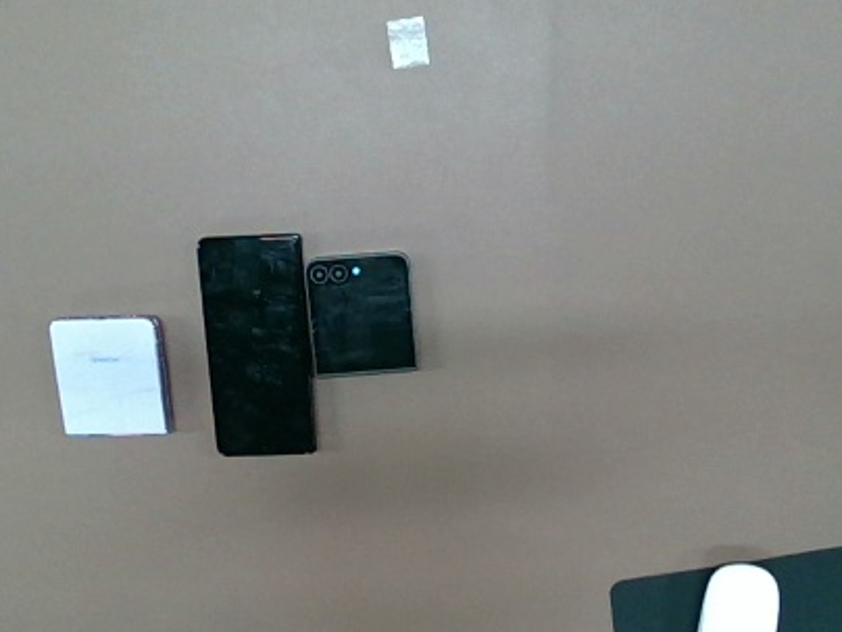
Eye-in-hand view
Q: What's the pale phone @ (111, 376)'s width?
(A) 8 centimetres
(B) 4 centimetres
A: A
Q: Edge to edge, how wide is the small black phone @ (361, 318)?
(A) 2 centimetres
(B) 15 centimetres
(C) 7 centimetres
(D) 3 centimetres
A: C
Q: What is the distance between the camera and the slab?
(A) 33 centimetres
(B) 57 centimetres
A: B
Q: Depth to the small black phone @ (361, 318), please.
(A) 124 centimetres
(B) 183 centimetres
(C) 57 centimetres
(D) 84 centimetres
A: C
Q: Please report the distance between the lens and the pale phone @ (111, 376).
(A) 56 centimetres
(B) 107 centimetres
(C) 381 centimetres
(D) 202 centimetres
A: A
